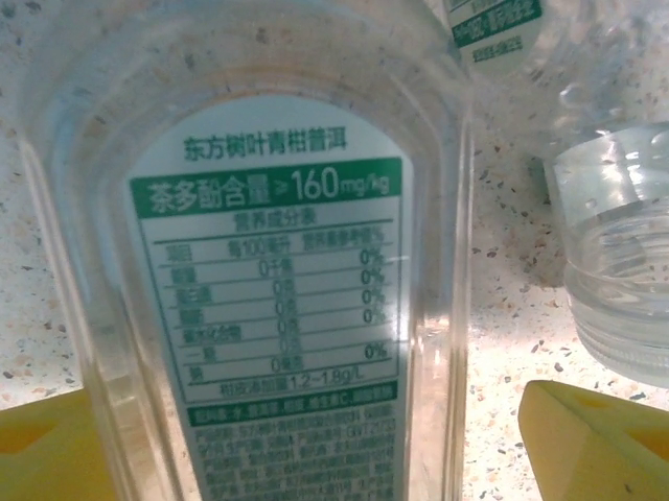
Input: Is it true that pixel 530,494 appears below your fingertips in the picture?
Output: Yes.
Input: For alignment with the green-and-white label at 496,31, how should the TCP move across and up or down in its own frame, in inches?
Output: The gripper should go 1.5in right and 3.0in up.
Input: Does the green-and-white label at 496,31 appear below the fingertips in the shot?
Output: No.
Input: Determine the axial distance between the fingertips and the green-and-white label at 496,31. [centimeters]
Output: The green-and-white label at 496,31 is 4.5cm ahead.
